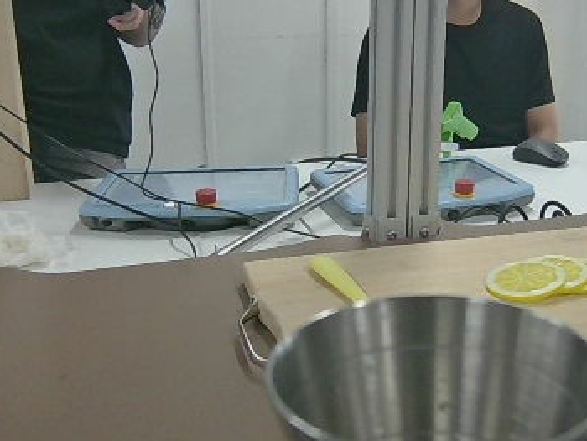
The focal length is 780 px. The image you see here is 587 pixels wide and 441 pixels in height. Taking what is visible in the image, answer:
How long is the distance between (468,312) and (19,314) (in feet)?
1.465

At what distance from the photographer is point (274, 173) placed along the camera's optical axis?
1.229m

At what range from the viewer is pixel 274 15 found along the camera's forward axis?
2.563 meters

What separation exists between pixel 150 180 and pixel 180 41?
141.2cm

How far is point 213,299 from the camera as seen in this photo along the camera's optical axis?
612 mm

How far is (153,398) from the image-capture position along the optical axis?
47.8cm

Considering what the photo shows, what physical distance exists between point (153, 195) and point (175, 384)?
2.158 ft

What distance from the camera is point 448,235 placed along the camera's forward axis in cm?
71.2

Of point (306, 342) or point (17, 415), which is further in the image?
point (17, 415)

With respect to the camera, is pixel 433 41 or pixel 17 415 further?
pixel 433 41

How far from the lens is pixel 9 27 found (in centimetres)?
116.9

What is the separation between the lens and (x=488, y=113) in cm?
179.0

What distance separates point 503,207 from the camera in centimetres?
111.1

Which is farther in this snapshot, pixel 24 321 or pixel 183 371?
pixel 24 321

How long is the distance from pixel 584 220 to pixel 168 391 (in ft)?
1.586

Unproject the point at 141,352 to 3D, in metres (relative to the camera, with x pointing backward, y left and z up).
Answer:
(-0.533, 0.100, -0.088)

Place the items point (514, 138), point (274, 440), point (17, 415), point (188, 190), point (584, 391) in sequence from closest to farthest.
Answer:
point (584, 391) → point (274, 440) → point (17, 415) → point (188, 190) → point (514, 138)

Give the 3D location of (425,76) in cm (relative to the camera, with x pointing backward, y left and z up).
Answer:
(-66.7, -11.4, 12.5)

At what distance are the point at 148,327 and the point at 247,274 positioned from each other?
0.283ft

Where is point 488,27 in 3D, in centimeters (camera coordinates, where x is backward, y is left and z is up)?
(-177.9, -45.5, 45.1)

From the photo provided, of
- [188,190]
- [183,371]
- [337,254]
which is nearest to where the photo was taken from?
[183,371]

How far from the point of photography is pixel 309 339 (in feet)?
0.741

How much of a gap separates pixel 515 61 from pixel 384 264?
1305mm
